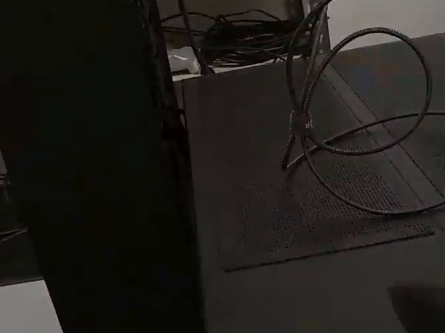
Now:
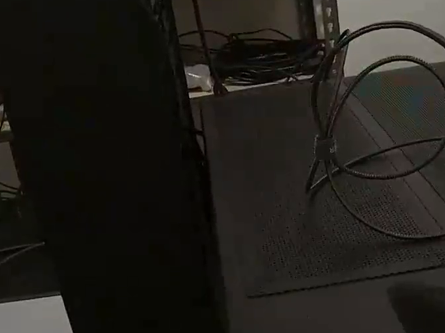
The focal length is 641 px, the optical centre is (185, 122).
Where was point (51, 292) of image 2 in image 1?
[36, 276]
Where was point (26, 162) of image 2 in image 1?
[3, 142]
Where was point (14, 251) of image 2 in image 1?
[2, 237]
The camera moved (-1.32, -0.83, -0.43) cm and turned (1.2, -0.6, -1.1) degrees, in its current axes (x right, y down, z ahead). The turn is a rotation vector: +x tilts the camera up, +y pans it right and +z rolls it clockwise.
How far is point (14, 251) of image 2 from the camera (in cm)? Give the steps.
Match in image 1: (2, 237)
Lens distortion: small
Without the rotation = (2, 237) rotated by (-1.2, 0.6, 1.1) degrees = (6, 247)
Shift in x = 6 − 14 = -8 px, too small to triangulate
Depth by eye ≈ 125.7 cm
